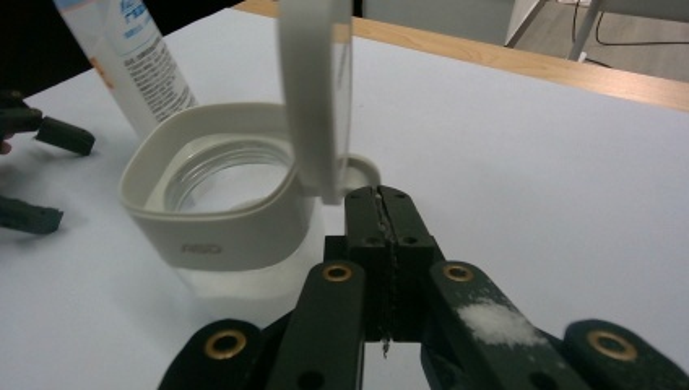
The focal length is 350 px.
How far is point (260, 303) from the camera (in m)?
0.214
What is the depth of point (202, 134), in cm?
18.1
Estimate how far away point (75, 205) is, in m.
0.284
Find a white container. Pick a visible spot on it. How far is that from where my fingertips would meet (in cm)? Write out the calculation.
Where the fingertips would meet: at (371, 215), depth ≈ 11.2 cm
White container: at (111, 25), depth ≈ 17.9 cm
Forward = object depth − fingertip depth = 17.9 − 11.2 = 6.7 cm
Right of the fingertips ≈ -12.8 cm
Down from the fingertips ≈ -9.3 cm
Distance = √(forward² + right² + down²) = √(6.7² + (-12.8)² + (-9.3)²) = 17.2 cm
